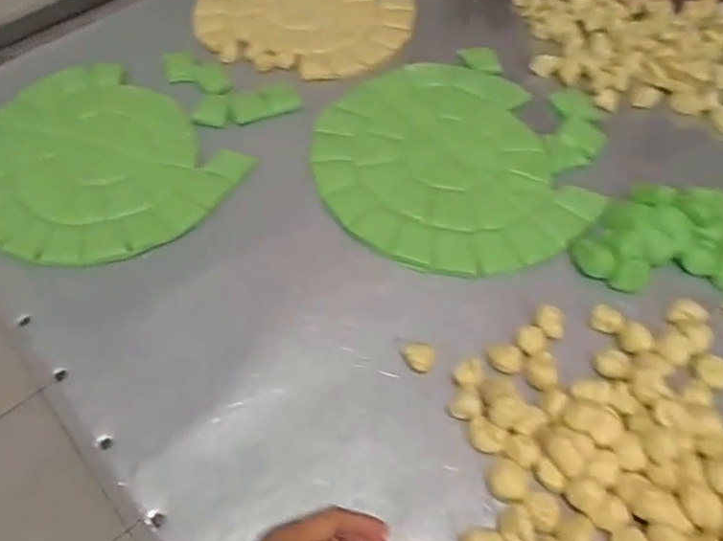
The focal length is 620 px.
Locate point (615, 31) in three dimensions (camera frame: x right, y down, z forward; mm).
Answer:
(347, -331, 866)

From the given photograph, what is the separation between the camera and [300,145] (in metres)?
0.73

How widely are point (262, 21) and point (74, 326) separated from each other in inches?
19.52

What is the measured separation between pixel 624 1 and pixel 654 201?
40.6 centimetres

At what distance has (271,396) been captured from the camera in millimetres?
560

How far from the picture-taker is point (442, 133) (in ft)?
2.40

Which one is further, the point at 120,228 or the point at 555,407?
the point at 120,228

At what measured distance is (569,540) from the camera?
509mm

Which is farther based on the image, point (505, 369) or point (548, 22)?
point (548, 22)

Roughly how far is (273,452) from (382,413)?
4.26 inches

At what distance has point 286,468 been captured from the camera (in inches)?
20.78

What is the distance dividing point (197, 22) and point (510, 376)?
24.56 inches

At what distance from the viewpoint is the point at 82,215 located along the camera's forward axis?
0.66m

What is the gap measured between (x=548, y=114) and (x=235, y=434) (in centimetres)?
52.8

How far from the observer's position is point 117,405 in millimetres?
556

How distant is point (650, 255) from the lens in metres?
0.64

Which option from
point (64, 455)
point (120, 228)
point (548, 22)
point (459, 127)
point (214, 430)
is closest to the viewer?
point (214, 430)

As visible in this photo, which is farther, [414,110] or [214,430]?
[414,110]

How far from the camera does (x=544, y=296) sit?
26.81 inches

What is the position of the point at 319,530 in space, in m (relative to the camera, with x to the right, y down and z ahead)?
(-0.030, 0.181, 0.442)

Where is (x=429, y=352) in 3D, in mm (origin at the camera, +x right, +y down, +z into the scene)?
(61, 75, 583)

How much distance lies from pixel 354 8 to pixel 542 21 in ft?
0.86

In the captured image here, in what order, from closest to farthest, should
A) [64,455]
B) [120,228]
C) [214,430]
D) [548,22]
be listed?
1. [214,430]
2. [120,228]
3. [548,22]
4. [64,455]
